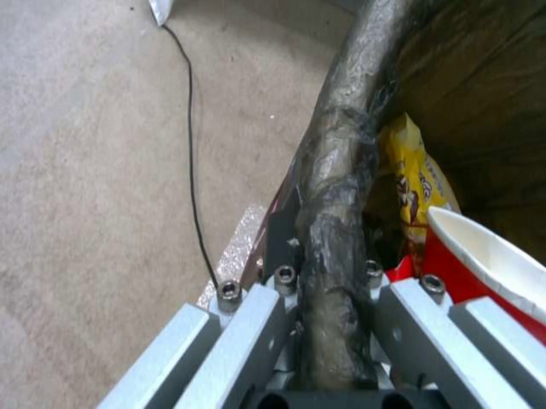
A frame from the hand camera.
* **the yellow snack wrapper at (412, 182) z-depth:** 226 millimeters.
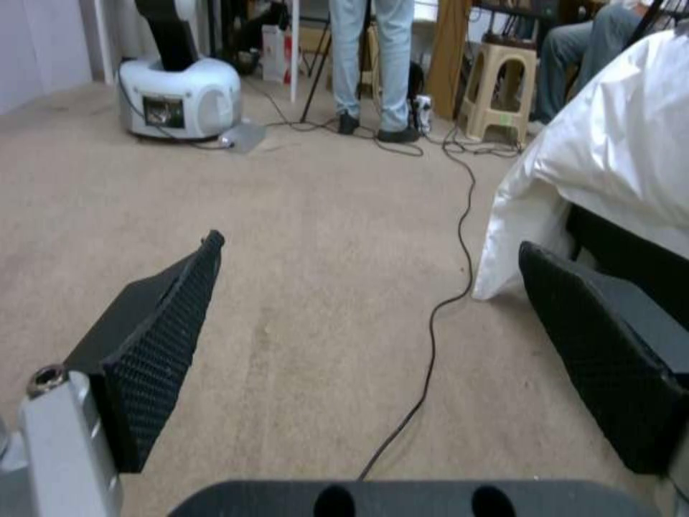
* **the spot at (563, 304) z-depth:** 88 millimeters.
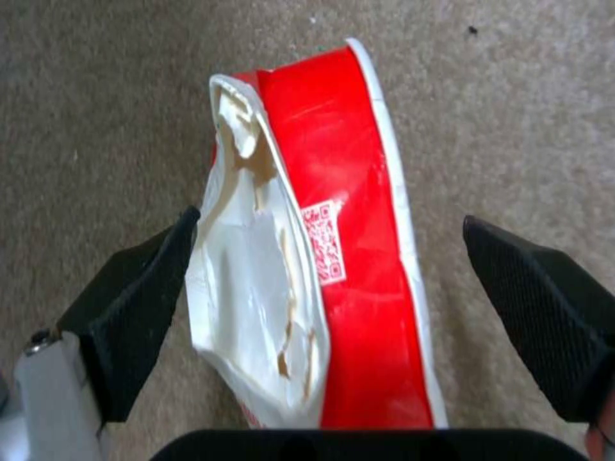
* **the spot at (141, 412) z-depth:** 149 millimeters.
